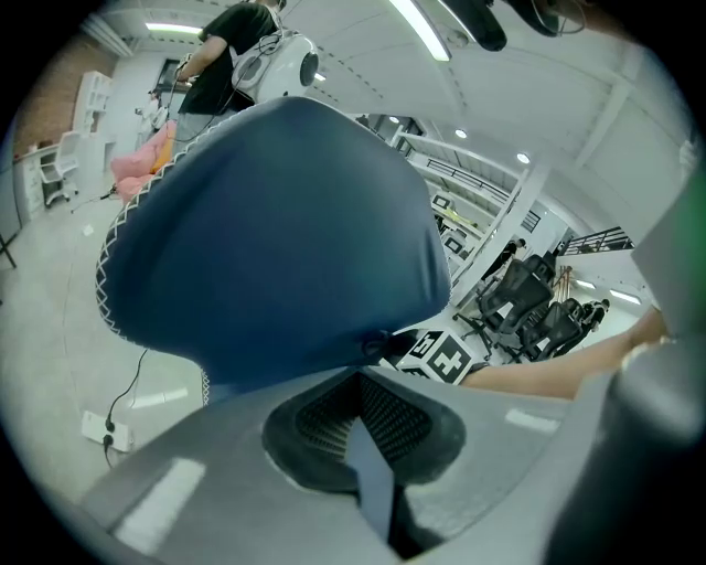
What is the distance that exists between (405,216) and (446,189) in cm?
267.6

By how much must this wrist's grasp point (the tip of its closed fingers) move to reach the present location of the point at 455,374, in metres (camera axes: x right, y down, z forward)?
(0.123, 0.066, 0.073)

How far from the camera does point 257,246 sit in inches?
5.10

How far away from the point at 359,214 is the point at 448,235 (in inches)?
89.61

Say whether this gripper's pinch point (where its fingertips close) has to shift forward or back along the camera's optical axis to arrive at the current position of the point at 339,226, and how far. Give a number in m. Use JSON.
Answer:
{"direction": "forward", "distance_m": 0.063}

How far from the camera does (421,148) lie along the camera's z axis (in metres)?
2.09

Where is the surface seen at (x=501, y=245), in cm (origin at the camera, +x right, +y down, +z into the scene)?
(194.6, -50.8, 176.5)

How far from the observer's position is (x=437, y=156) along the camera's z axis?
206.9 centimetres

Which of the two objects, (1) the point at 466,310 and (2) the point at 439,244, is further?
(1) the point at 466,310

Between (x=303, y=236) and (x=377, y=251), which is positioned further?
(x=377, y=251)

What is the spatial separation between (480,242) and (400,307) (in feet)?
6.34

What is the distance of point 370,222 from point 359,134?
103 millimetres

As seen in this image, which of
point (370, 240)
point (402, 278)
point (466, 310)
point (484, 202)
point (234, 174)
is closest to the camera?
point (234, 174)

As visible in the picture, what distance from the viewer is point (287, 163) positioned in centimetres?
11.9

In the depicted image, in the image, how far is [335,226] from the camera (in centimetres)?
17.0

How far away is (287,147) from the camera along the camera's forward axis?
4.47 inches

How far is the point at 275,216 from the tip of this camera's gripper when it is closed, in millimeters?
137

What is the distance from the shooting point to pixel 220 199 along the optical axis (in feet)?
0.31

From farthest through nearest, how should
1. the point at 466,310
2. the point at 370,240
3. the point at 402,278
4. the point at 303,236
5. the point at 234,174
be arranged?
the point at 466,310 → the point at 402,278 → the point at 370,240 → the point at 303,236 → the point at 234,174

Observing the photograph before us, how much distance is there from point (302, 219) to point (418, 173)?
0.637ft

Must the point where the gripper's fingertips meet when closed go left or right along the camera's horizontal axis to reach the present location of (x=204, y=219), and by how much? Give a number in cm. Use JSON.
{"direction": "left", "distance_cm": 11.5}

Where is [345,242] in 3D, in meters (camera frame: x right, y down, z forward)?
(-0.010, -0.047, 0.185)

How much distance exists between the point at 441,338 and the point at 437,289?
0.399 feet

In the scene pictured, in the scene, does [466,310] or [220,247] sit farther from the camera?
[466,310]

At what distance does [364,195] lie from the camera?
177mm

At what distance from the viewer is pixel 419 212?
0.24m

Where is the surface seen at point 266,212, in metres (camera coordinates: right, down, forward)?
(-0.075, -0.060, 0.124)
